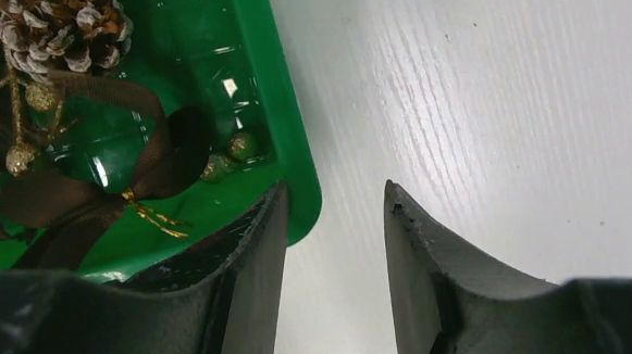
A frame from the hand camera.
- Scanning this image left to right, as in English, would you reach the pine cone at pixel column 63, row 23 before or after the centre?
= before
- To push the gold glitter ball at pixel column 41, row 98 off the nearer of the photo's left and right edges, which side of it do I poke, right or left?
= right
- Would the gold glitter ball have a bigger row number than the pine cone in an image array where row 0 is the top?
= yes
